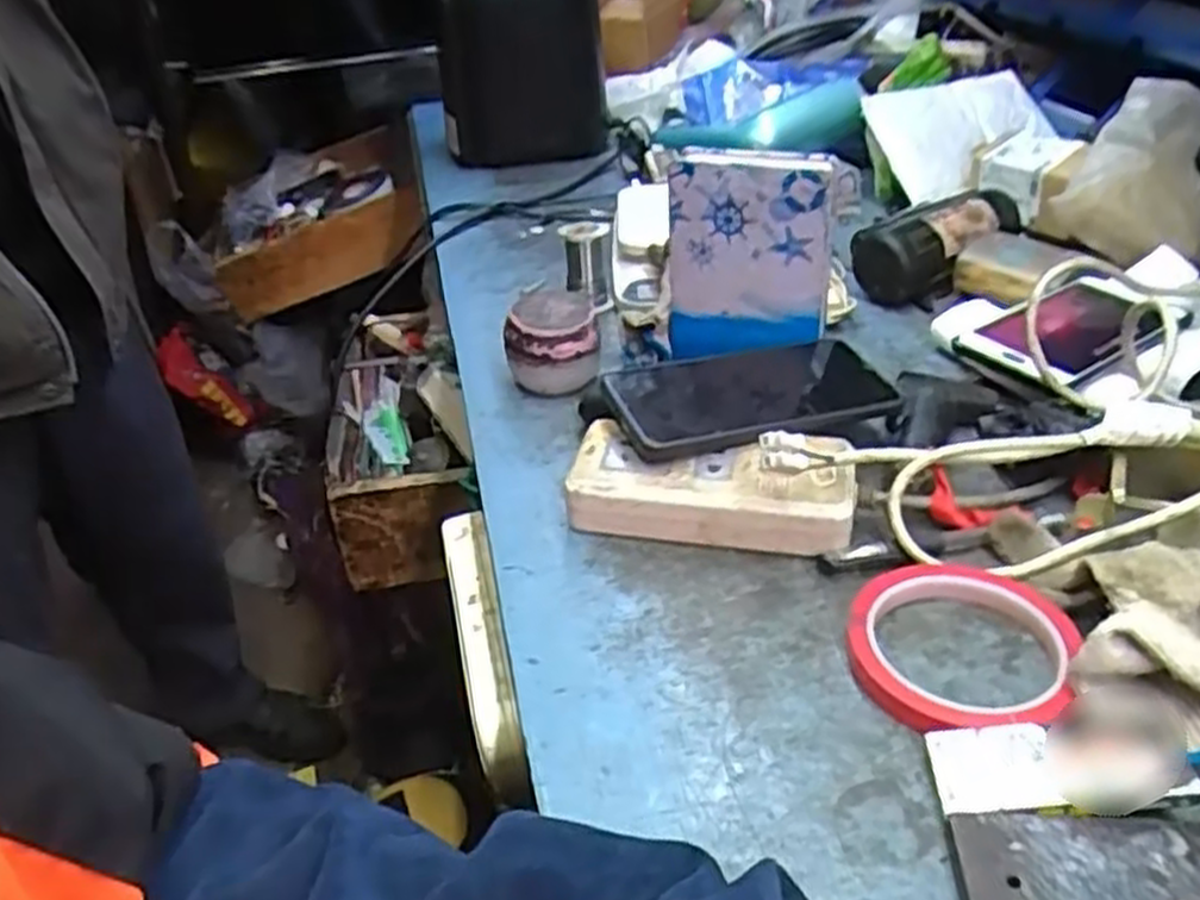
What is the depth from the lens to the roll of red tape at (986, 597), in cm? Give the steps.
Edge pixels: (845, 641), (1083, 641)
Physical size parallel to the image plane ≈ 10.5 cm
Size in pixels = 1083 − 845 = 238 px
Focal length ≈ 940 px
Distance from the camera = focal length × physical size ÷ size in pixels = 940 × 10.5 ÷ 238 = 41.5 cm
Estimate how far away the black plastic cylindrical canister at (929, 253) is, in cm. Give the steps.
Edge pixels: (855, 278), (1018, 211)
Physical size parallel to the image plane ≈ 13.6 cm
Size in pixels = √((1018 − 855)² + (278 − 211)²) = 176 px
Distance from the camera = focal length × physical size ÷ size in pixels = 940 × 13.6 ÷ 176 = 72.6 cm
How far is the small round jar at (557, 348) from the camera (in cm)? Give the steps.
Edge pixels: (551, 286), (551, 397)
Physical size parallel to the image plane ≈ 7.4 cm
Size in pixels = 397 − 286 = 111 px
Distance from the camera = focal length × physical size ÷ size in pixels = 940 × 7.4 ÷ 111 = 62.7 cm
